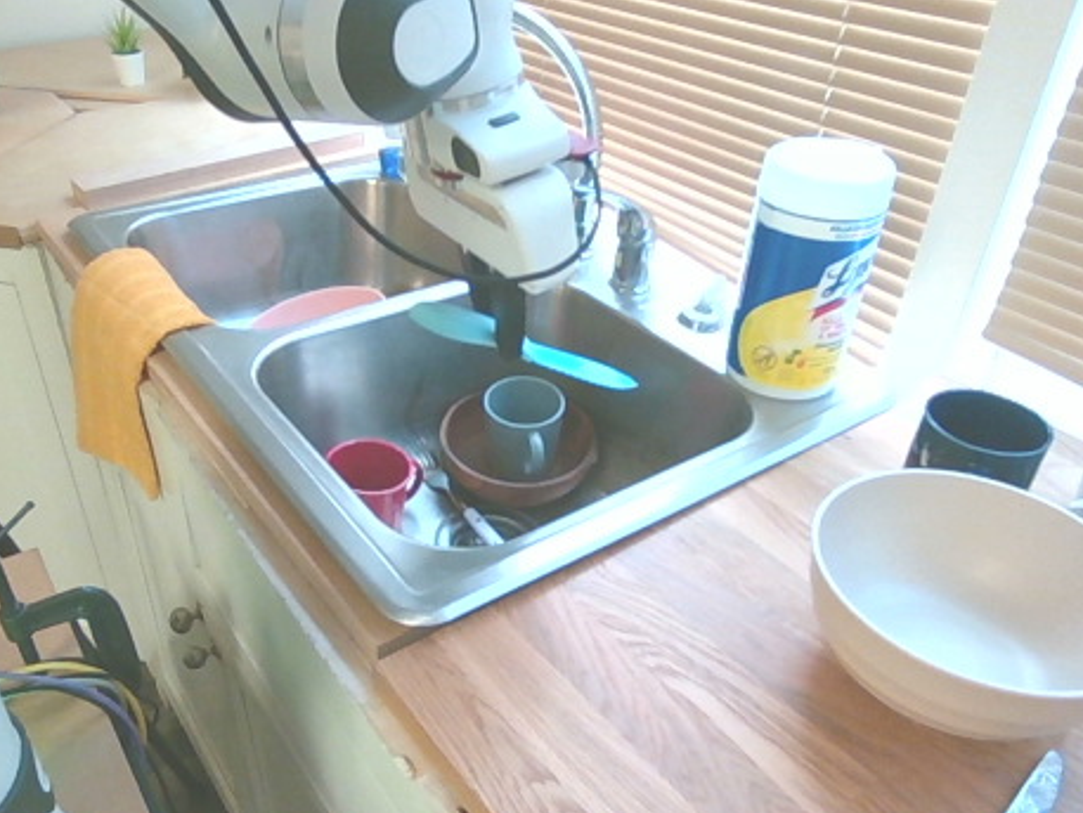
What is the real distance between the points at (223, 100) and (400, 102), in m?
0.130
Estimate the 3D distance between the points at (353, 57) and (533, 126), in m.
0.137
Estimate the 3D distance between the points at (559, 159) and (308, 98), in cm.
16.6
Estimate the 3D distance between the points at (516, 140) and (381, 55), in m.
0.114
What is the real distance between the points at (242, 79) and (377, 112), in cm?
9.3
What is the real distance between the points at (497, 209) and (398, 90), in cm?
13.6
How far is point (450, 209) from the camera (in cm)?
70.3
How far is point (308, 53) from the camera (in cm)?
51.5
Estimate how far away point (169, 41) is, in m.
0.556
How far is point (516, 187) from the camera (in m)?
0.592
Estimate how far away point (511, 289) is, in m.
0.705
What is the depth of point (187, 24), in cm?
54.3
